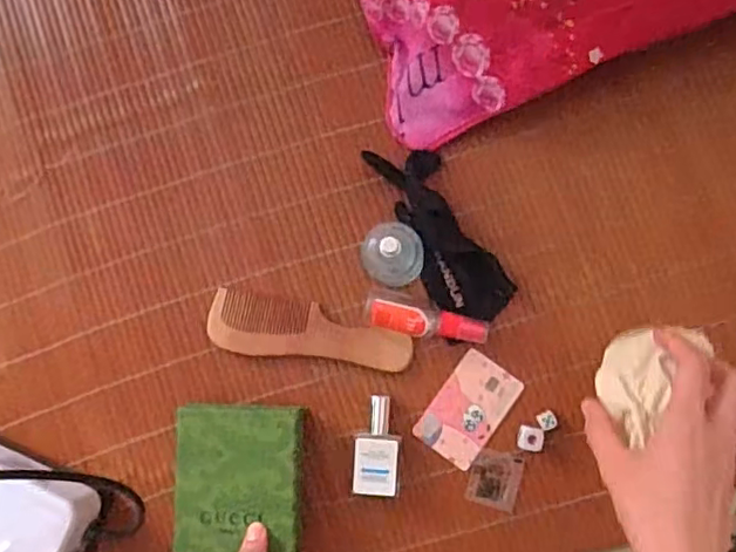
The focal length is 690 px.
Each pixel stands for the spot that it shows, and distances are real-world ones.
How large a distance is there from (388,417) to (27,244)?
13.97 inches

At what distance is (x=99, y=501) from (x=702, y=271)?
0.530 m

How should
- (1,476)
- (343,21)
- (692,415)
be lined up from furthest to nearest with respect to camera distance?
(343,21), (1,476), (692,415)

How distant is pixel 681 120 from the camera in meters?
0.583

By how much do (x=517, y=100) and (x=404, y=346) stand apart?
0.221 m

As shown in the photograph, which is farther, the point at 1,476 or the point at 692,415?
the point at 1,476

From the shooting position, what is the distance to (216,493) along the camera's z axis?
0.543 meters

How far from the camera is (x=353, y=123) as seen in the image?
0.603 metres

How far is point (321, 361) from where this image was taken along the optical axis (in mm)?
579

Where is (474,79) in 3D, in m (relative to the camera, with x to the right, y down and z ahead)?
(0.086, -0.159, 0.554)

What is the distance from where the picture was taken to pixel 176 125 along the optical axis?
0.621m

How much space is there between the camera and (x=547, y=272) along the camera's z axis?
0.573 metres

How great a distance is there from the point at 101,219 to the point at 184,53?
6.59 inches

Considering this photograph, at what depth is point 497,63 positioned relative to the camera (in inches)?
21.33

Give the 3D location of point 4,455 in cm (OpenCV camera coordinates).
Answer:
(-29.0, 14.3, 55.6)

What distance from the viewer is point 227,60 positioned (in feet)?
2.039

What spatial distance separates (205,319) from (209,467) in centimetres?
12.5

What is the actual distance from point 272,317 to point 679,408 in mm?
325

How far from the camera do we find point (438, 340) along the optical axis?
57.6 cm

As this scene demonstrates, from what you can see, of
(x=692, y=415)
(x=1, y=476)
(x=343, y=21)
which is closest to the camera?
(x=692, y=415)

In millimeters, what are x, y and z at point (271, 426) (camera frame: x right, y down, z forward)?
(-76, 118, 543)

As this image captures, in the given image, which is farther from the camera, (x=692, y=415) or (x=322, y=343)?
(x=322, y=343)

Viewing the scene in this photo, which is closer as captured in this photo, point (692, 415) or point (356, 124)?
point (692, 415)
